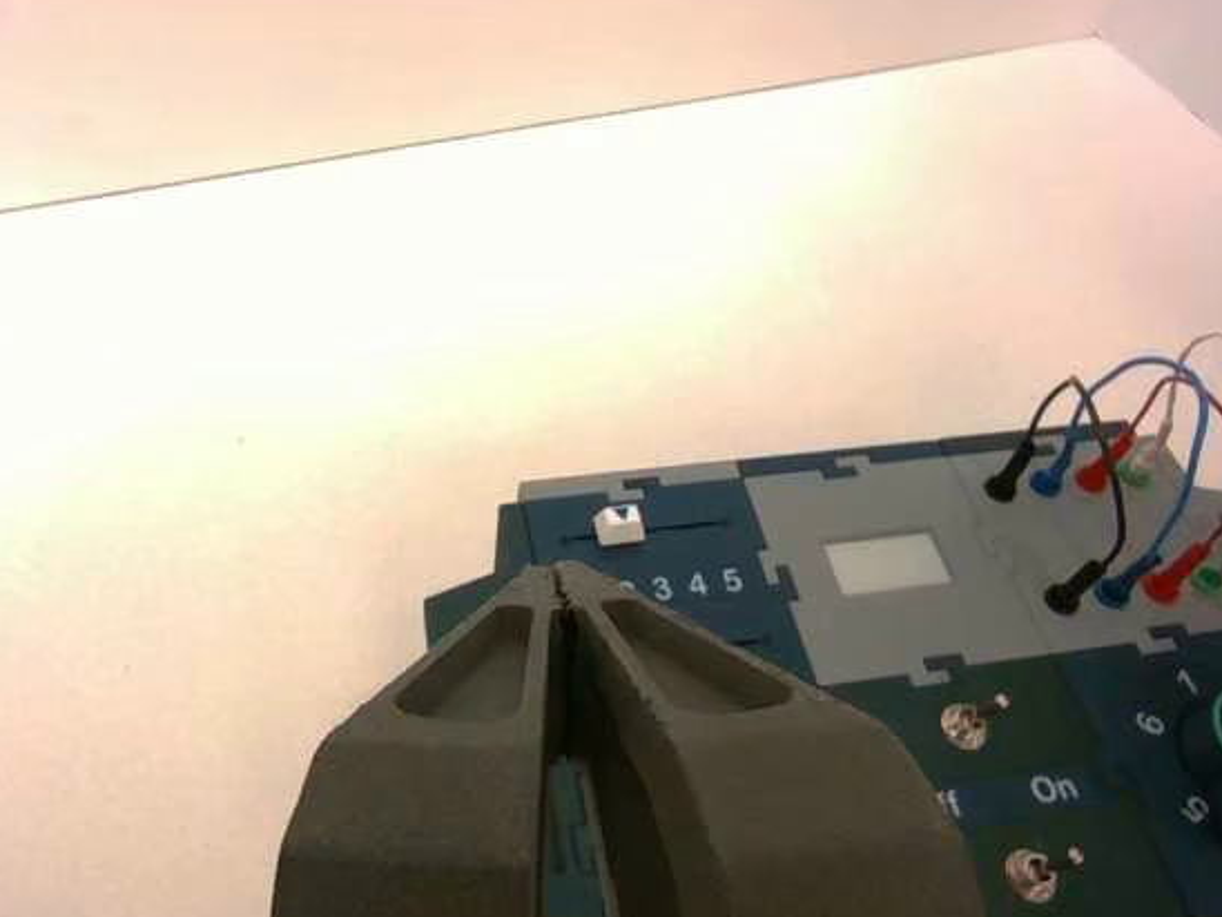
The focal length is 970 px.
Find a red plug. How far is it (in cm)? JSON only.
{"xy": [1167, 578], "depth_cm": 39.8}
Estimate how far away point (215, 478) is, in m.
0.525
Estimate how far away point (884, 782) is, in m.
0.074
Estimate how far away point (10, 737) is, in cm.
43.6
